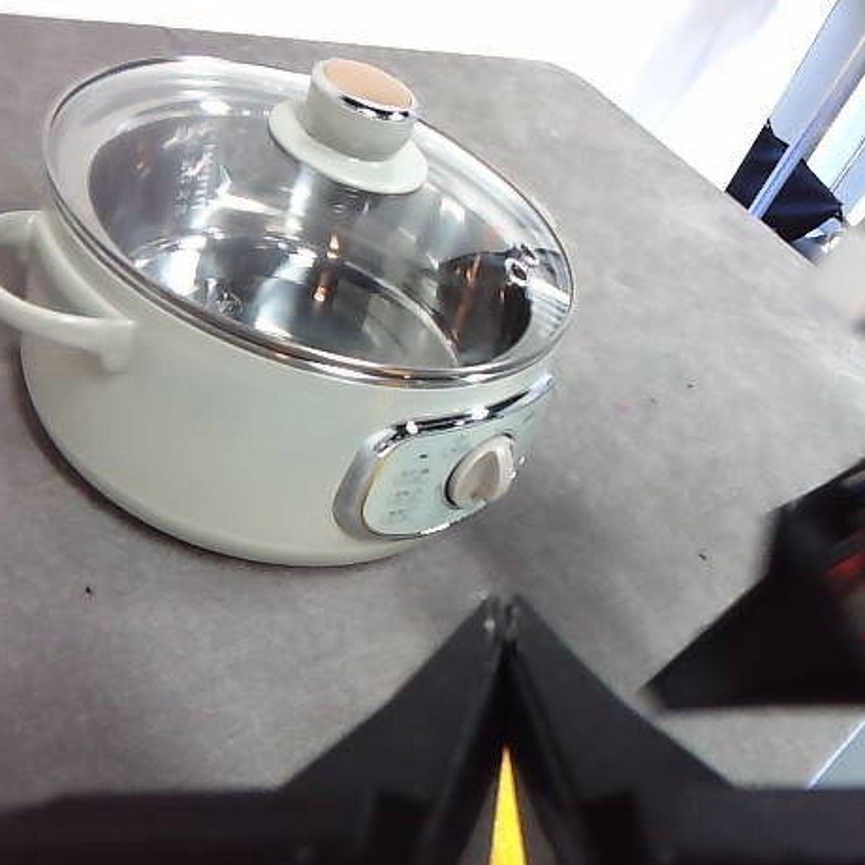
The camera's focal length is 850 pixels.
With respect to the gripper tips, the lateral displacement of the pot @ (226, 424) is 4.2 inches to the left.
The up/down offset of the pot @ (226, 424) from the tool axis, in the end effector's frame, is 1.3 inches down.
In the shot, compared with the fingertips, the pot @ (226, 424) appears higher.
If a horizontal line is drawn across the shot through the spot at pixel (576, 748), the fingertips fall above it.
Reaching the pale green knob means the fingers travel 2.4 inches to the left, 3.0 inches up and 10.5 inches forward.
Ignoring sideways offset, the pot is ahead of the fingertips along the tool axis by 8.1 inches.
